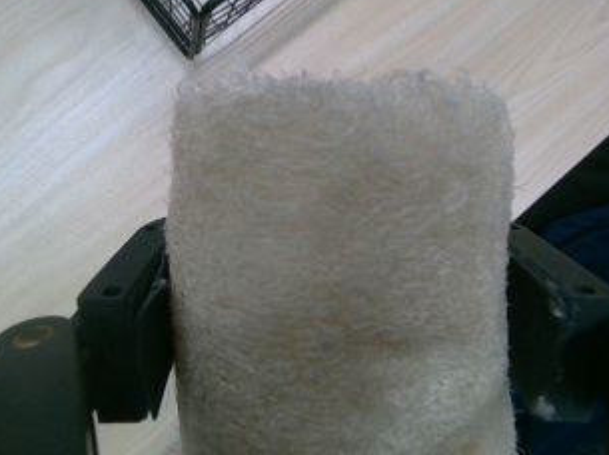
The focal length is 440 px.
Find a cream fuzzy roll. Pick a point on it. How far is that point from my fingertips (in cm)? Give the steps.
Where the fingertips would meet: pixel (322, 244), depth ≈ 11.4 cm
Cream fuzzy roll: pixel (342, 276), depth ≈ 6.3 cm
Ahead = object depth - fingertip depth = 6.3 - 11.4 = -5.1 cm
Right of the fingertips ≈ -0.1 cm
Down from the fingertips ≈ 0.1 cm
Total distance = √(ahead² + right² + down²) = √((-5.1)² + (-0.1)² + 0.1²) = 5.1 cm
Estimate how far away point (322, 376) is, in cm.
6.6
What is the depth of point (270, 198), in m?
0.062
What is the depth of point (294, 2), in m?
0.239
